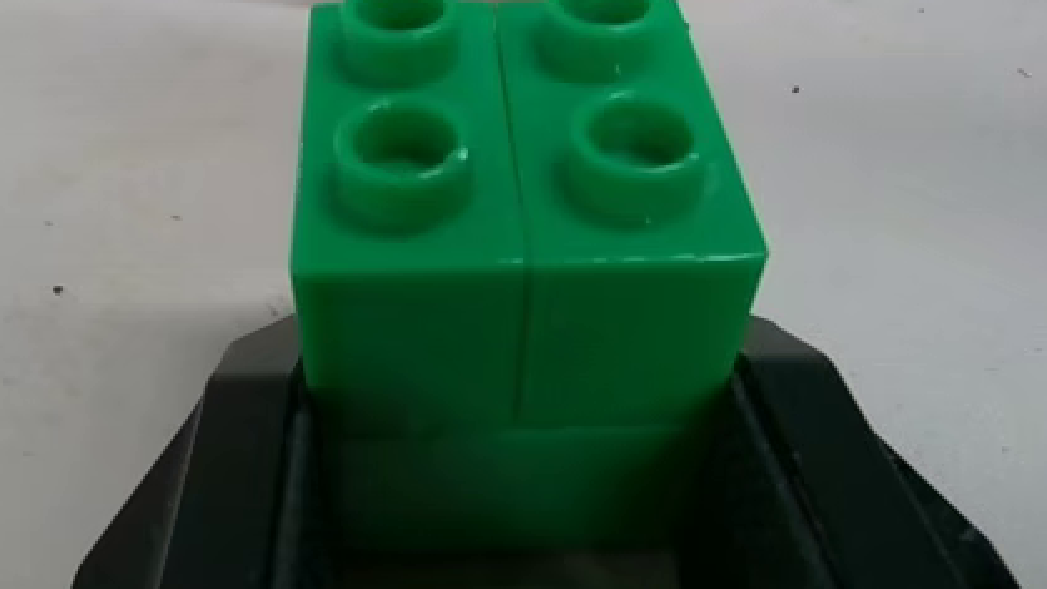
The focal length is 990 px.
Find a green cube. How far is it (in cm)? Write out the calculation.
Pixel: (407, 226)
Opposite edges: (296, 205), (519, 205)
Size in the image = 519 − 296 = 223 px
Real size ≈ 1.7 cm
Depth = focal length × real size / size in the image = 990 × 1.7 / 223 = 7.5 cm
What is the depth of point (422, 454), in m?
0.083
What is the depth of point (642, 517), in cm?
9.0
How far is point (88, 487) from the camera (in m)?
0.095
